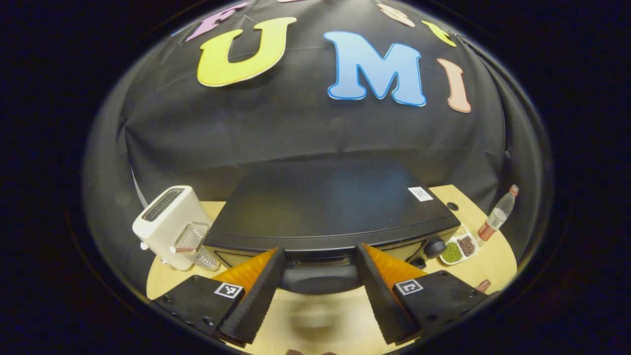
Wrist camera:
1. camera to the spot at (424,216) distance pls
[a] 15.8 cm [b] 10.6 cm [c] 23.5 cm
[a]
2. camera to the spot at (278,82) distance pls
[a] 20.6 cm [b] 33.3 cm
[b]
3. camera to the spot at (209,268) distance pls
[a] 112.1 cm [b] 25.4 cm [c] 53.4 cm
[b]
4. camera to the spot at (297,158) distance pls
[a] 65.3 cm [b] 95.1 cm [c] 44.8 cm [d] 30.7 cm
[c]
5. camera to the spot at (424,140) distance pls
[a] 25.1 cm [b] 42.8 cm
[b]
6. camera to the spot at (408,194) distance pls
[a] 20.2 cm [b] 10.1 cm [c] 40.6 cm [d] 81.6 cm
[a]
